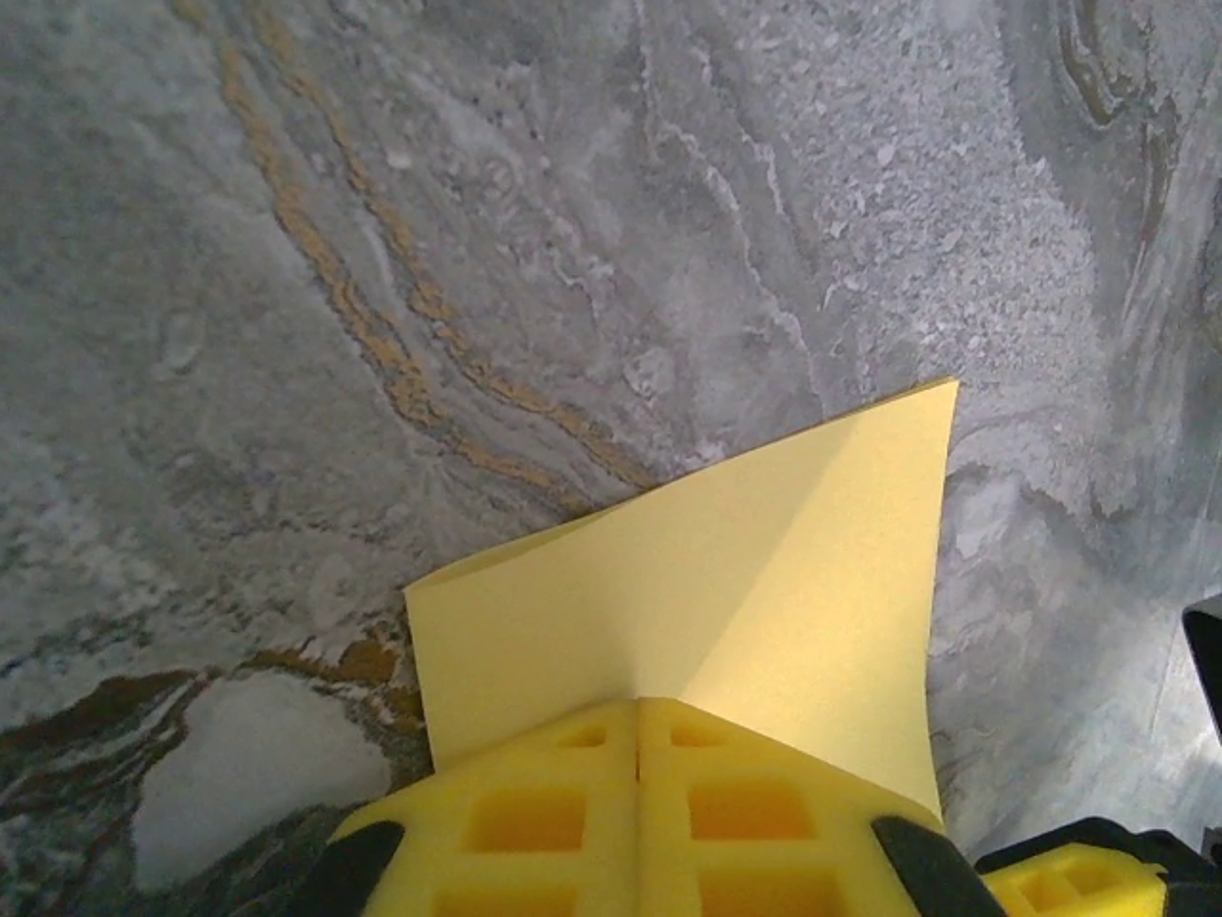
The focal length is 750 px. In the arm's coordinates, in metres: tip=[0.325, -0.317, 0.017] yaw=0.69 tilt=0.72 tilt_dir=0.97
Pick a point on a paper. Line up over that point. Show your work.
Paper: at (764, 595)
Spot straight below the gripper: (623, 736)
Offset right in the image ≈ 0.025 m
Offset up in the image ≈ 0.012 m
Image right, in the arm's axes = (cos(yaw), sin(yaw)) = (cos(0.69), sin(0.69)) = (0.771, 0.637)
Image up, in the arm's axes = (-sin(yaw), cos(yaw)) = (-0.637, 0.771)
Move = offset right × image right + offset up × image up = 0.025 × (0.771, 0.637) + 0.012 × (-0.637, 0.771) = (0.012, 0.025) m
Goal = tip + move = (0.325, -0.317) + (0.012, 0.025) = (0.337, -0.292) m
Length of the move = √(0.012² + 0.025²) = 0.028 m
Already lined up (within 0.02 m)? 0.028 ≥ 0.02, so no
